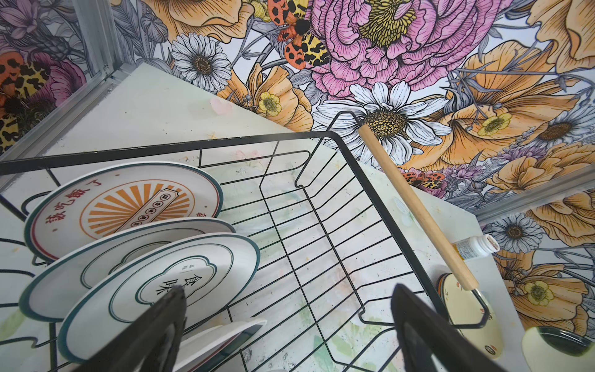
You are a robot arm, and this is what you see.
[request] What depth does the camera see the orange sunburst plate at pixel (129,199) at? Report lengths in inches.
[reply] Around 8.8 in.
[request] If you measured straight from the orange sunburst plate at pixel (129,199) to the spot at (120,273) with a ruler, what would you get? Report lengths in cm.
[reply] Somewhere around 9.6 cm.
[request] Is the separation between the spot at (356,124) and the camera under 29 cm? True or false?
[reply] false
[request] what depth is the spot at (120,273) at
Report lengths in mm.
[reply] The spot at (120,273) sits about 153 mm away.
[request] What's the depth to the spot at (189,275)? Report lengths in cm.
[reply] Approximately 22.4 cm.
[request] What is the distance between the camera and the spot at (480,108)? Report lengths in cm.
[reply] Roughly 47.1 cm.
